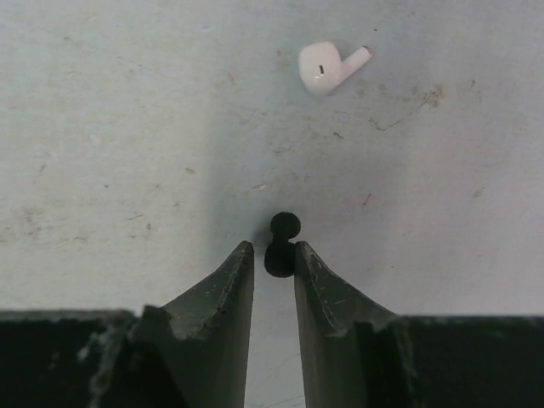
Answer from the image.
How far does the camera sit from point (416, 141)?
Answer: 17.2 cm, roughly.
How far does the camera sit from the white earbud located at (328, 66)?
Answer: 12.7 cm, roughly.
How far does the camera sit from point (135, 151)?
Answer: 12.4 cm, roughly.
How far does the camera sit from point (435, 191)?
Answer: 19.0 cm, roughly.
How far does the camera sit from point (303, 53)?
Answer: 13.0 cm, roughly.
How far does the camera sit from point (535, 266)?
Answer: 26.1 cm, roughly.
